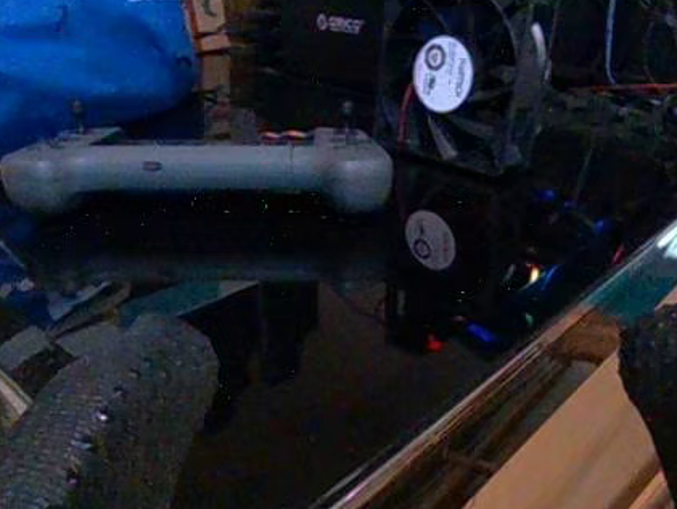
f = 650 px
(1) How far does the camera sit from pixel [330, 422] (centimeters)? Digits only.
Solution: 21.6
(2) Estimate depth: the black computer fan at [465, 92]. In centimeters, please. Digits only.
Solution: 42.1
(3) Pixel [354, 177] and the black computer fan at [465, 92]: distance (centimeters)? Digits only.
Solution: 12.8
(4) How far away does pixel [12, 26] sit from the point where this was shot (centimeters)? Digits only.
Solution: 42.9
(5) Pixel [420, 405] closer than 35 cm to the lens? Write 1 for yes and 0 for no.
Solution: 1
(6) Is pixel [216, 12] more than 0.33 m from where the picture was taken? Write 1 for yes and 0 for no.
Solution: 1
